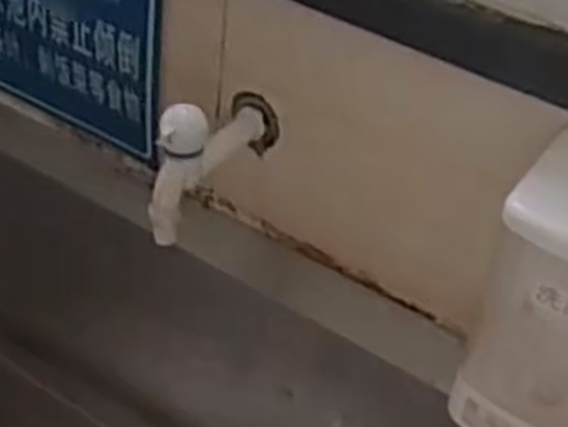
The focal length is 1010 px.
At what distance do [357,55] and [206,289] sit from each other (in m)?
0.260

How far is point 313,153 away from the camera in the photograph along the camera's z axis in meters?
0.751

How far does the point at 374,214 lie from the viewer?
0.746 m

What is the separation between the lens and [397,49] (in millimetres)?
661

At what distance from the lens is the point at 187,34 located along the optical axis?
75.2 centimetres

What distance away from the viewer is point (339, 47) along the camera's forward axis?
68.7 cm

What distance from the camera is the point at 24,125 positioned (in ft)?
2.970

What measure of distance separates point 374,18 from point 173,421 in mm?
475

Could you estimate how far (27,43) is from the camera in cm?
86.2

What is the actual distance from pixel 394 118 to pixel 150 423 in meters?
0.450

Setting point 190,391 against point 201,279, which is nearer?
point 201,279

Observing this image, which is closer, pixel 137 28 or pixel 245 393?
pixel 137 28

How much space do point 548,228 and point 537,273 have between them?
0.337ft

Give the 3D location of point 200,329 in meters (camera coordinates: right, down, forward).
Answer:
(-0.073, 0.102, 0.878)

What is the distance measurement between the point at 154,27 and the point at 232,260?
0.198 meters

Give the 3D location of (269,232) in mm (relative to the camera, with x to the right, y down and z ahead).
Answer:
(-12, 15, 816)

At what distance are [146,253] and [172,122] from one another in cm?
23.6

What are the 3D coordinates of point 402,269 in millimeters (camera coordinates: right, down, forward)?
(89, 42, 755)

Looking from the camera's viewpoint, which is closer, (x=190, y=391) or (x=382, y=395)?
(x=382, y=395)

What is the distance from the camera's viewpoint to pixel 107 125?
0.853m

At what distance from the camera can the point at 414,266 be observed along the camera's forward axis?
746 millimetres
